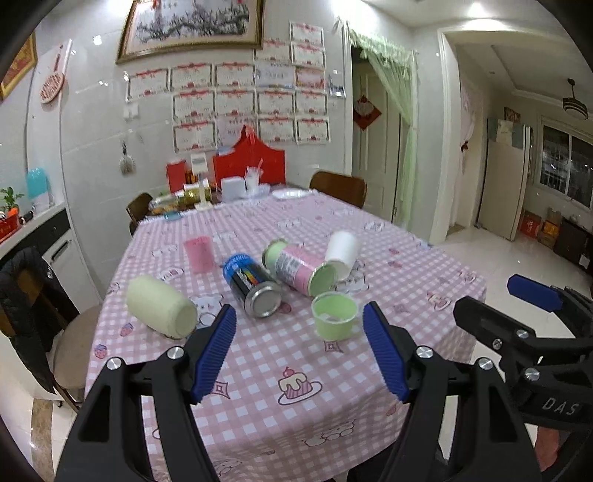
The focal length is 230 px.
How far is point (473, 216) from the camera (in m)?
2.733
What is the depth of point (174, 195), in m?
0.959
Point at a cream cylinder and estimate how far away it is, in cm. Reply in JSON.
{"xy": [161, 306], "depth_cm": 26.6}
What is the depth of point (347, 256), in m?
0.418
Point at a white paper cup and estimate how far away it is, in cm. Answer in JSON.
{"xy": [341, 254], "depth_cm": 41.7}
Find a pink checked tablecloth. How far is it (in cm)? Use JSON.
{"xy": [304, 408], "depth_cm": 20.7}
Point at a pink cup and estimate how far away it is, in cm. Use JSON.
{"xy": [199, 253], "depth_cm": 43.6}
